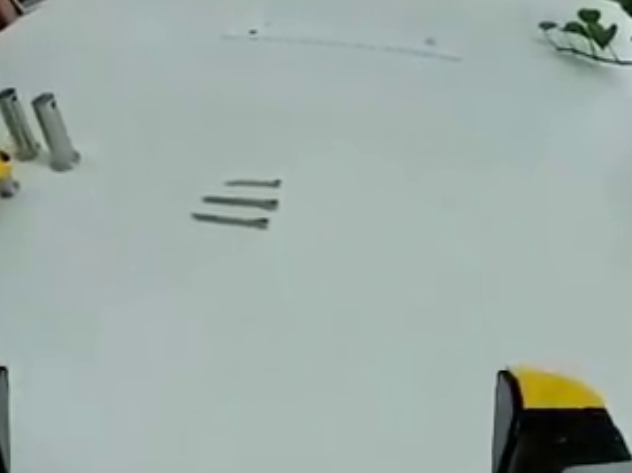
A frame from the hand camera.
### Depth estimate for pixel (407,306), please. I need it in cm. Format: JSON
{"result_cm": 25}

### depth from camera for the table at (369,296)
I need it in cm. Format: JSON
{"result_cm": 26}

### Looking at this photo, what's the depth of pixel (220,214)? I need it in cm. Format: JSON
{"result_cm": 30}

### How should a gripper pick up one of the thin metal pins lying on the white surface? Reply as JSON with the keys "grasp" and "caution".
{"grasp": "Close the fingers across the thin shaft near its middle", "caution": "Come down gently and avoid nudging the other pins lying beside it"}

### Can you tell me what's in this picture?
A pale white surface holds three thin metal pins lying side by side, with grey metal cylinders standing at the left, a green leafy sprig at the top right, and black-and-yellow gripper parts at the bottom edge.

### Between pixel (220,214) and the table at (369,296), what's the distance? I need it in cm. Format: JSON
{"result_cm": 11}

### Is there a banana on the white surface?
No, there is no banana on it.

